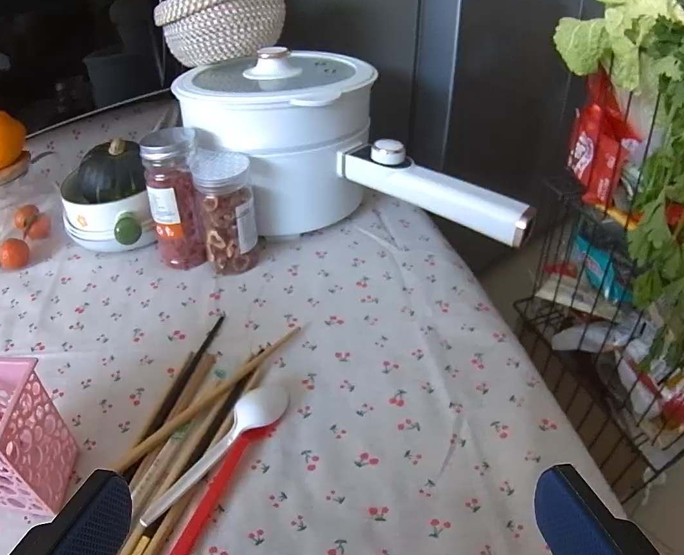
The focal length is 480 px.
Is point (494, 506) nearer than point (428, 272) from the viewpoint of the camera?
Yes

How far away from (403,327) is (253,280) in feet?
0.55

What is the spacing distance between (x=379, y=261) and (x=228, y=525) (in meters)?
0.33

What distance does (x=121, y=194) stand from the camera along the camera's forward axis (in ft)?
1.71

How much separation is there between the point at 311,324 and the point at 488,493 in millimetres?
226

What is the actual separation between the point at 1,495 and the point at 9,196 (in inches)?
14.71

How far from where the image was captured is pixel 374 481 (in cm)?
32.3

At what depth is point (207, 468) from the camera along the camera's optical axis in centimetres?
31.7

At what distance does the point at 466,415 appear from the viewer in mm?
370

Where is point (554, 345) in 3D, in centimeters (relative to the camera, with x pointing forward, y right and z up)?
(56.1, 26.7, -8.1)

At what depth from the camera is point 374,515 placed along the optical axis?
0.30 meters

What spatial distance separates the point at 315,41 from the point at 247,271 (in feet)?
1.66

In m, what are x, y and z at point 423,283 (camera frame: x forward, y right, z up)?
(0.508, 0.086, -0.006)

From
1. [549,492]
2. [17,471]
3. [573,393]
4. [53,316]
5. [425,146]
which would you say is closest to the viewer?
[549,492]

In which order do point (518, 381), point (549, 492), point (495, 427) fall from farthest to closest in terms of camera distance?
point (518, 381)
point (495, 427)
point (549, 492)

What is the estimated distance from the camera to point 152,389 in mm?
387

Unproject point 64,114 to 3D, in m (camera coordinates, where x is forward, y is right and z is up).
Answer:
(0.600, -0.405, 0.250)

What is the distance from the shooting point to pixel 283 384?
1.305 feet

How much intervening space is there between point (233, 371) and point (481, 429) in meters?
0.21

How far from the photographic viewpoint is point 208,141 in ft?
1.58

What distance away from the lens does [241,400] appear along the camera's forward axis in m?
0.36

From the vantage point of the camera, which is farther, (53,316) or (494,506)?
(53,316)

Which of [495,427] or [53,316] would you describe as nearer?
[495,427]
